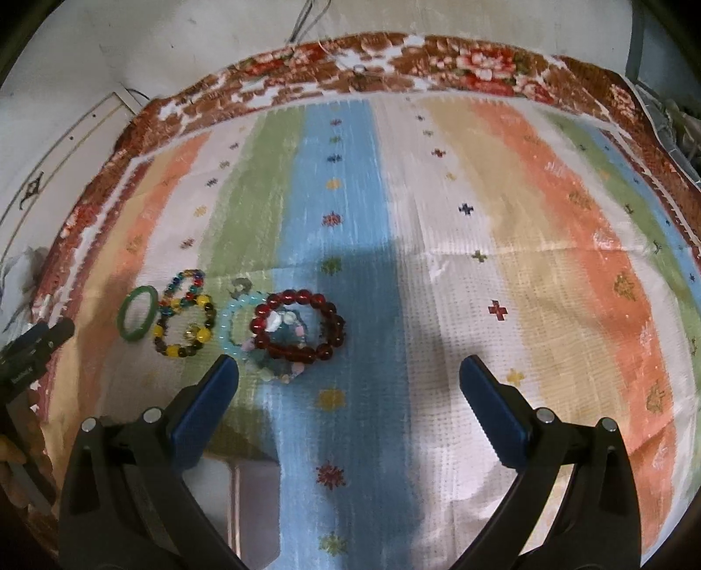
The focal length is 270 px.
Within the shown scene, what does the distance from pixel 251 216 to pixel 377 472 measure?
29.6cm

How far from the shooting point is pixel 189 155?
0.44 metres

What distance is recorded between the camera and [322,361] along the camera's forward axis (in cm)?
20.5

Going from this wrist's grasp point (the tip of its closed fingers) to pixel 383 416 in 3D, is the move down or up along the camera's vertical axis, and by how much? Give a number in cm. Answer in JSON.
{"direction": "down", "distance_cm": 5.8}

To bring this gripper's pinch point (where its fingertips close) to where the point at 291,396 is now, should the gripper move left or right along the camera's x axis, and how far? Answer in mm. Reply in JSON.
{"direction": "left", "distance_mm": 47}

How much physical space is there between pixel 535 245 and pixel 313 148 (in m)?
0.33

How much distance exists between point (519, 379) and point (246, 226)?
0.32m

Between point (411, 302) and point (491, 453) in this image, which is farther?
point (411, 302)

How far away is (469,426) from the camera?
0.16m

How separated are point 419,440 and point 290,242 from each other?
0.22 m

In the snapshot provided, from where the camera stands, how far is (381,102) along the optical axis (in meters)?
0.43

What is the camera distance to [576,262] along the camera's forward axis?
0.700 ft

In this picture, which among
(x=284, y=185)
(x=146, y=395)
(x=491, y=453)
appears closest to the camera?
(x=491, y=453)

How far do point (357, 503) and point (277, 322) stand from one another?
160 mm

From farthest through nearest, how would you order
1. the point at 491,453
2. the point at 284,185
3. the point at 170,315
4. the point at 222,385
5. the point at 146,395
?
the point at 284,185
the point at 170,315
the point at 146,395
the point at 491,453
the point at 222,385

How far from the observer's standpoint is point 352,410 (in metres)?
0.18

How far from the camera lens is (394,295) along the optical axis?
22.6 cm

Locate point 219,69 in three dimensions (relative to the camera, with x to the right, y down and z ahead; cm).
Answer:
(-48.6, -79.8, 66.9)

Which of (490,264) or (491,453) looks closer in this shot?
(491,453)

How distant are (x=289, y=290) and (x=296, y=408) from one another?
102mm

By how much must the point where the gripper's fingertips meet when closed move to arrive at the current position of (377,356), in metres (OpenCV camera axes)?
(0.020, 0.019, 0.072)

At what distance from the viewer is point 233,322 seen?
233 mm

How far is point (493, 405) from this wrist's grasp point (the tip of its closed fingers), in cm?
7.2

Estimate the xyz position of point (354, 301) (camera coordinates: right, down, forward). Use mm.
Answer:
(3, 15, 229)

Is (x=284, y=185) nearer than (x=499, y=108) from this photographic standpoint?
Yes

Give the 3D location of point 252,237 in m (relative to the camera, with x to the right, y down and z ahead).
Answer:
(-0.110, -0.052, 0.286)

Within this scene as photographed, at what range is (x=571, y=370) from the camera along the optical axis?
162 mm
